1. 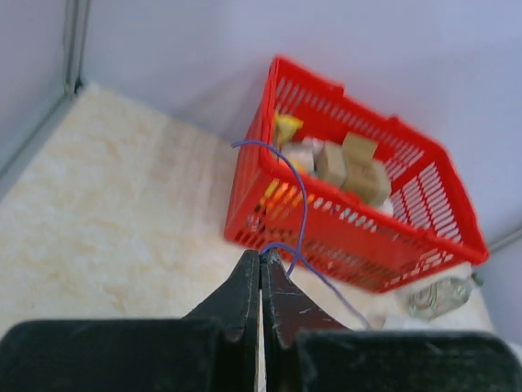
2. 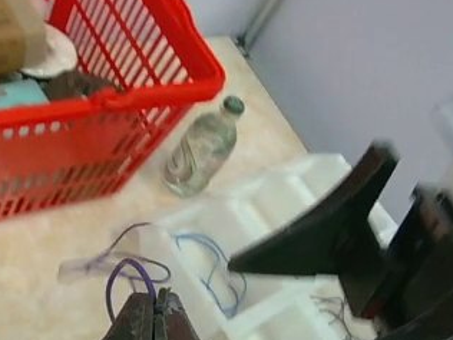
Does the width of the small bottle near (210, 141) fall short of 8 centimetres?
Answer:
Yes.
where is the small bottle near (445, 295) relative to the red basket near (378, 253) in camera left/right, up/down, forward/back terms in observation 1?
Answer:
Right: 16.6 centimetres, down: 9.6 centimetres, forward: 8.5 centimetres.
